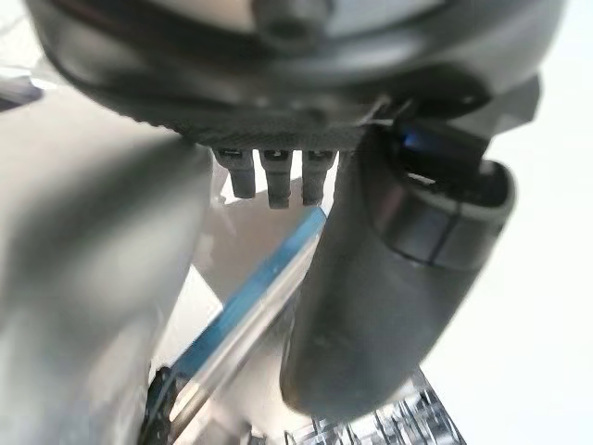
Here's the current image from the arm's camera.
- In three-dimensional space, how far apart are the point at (475, 278) and the point at (316, 372)? No need to be exact.
- 5 cm
- Next: depth of the point at (146, 344) minus depth of the point at (501, 114). No need to be exact.
- 5 cm
- In this image, which is closer: the point at (36, 123) or the point at (145, 244)?
- the point at (145, 244)
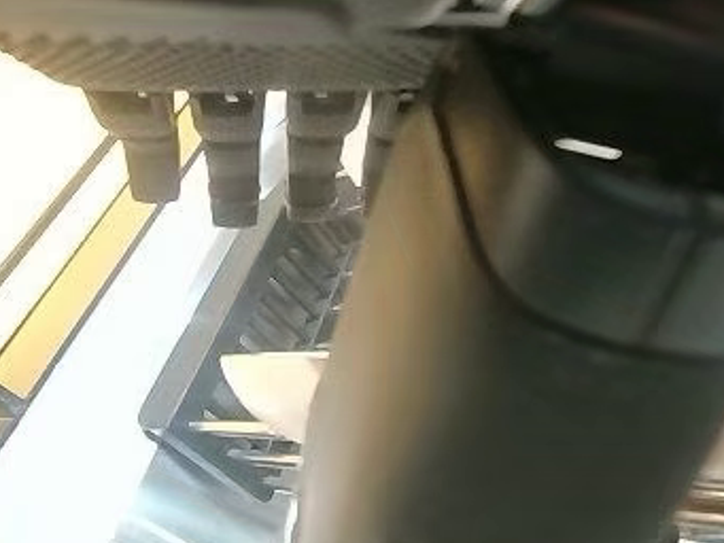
- In three-dimensional space, how far apart are the point at (400, 501) and the point at (359, 314)? No need to be exact.
- 2 cm
- Next: depth of the point at (111, 448) minus depth of the point at (359, 314). No need to be exact.
- 32 cm
- In this image, which is closer: the point at (83, 463) or the point at (387, 327)?
- the point at (387, 327)
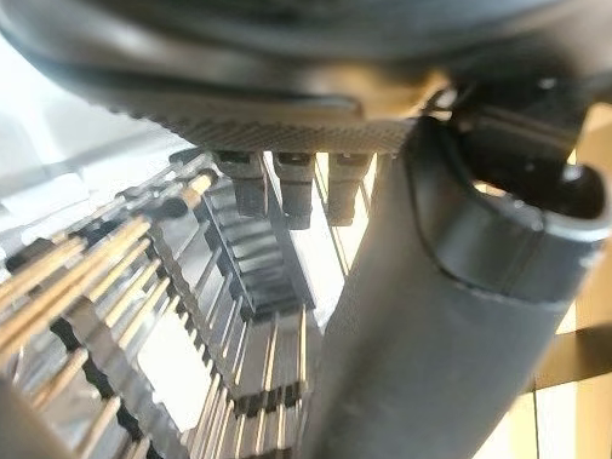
- In three-dimensional space, how far apart are the point at (108, 334) and the point at (284, 254)? No need to be exact.
- 23 cm
- Next: depth of the point at (284, 254) minus depth of the point at (304, 131). No need to be exact.
- 33 cm
- In this image, which is closer: the point at (10, 412) or the point at (108, 334)?
- the point at (10, 412)
